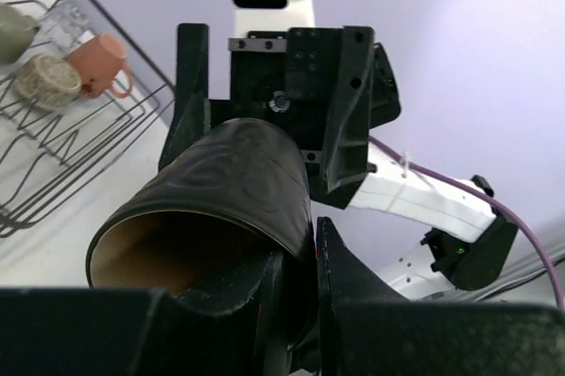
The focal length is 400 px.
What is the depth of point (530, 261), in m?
0.84
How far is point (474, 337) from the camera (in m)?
0.03
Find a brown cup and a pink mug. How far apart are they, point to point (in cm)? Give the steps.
Brown cup: pixel (232, 196), depth ≈ 10.6 cm
Pink mug: pixel (97, 59), depth ≈ 57.3 cm
Offset across the image ≈ 35.1 cm
Depth offset = 57.3 − 10.6 = 46.7 cm
Total distance = √(offset across the image² + depth offset²) = √(35.1² + 46.7²) = 58.4 cm
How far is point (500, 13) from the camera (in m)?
0.72
